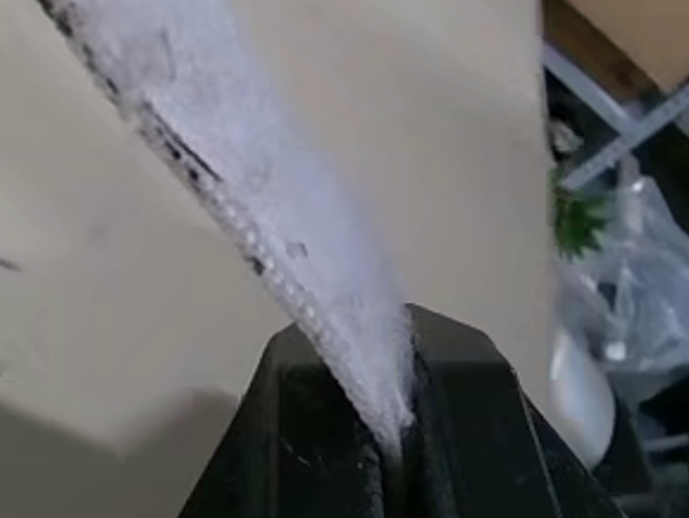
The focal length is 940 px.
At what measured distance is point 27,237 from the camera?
105 millimetres

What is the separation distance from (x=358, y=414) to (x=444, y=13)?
0.495 ft

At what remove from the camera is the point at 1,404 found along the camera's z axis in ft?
0.303

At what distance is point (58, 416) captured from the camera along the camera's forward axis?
96 millimetres

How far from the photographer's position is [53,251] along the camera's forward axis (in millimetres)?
106

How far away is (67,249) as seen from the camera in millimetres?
107

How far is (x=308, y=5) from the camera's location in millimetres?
171

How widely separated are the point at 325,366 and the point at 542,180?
0.408ft

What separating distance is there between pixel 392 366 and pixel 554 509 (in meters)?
0.017

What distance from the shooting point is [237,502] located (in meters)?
0.066

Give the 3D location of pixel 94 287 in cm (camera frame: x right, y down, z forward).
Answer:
(-2.9, 0.3, 10.7)

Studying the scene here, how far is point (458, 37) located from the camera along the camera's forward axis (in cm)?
20.3

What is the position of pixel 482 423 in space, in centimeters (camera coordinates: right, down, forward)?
(1.0, 1.2, 7.1)

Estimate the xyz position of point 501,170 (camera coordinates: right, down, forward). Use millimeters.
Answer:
(30, -17, 183)

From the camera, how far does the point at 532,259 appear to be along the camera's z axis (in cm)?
17.3
